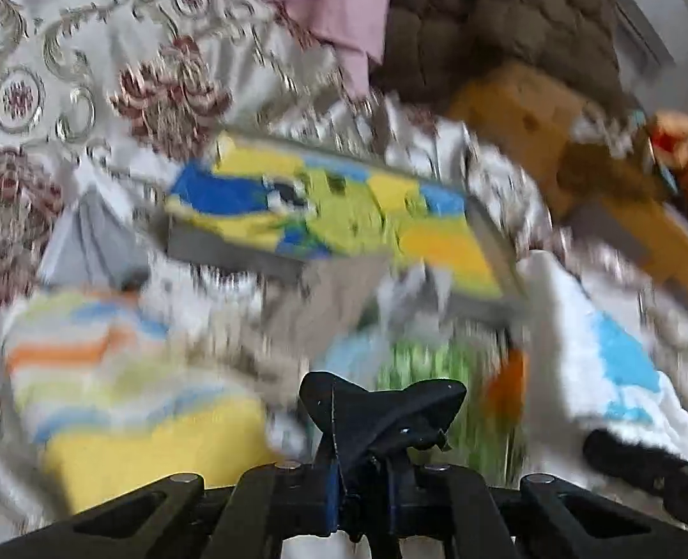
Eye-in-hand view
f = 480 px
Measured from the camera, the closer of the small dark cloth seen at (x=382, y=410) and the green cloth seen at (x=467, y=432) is the small dark cloth.
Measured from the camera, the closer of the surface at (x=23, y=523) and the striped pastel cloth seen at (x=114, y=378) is the surface at (x=23, y=523).
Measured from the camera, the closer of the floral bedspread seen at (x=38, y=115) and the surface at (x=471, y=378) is the surface at (x=471, y=378).
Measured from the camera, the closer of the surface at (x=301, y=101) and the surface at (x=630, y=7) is the surface at (x=301, y=101).
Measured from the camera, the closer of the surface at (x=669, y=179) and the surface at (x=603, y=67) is the surface at (x=669, y=179).
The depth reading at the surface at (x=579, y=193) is 631 mm.
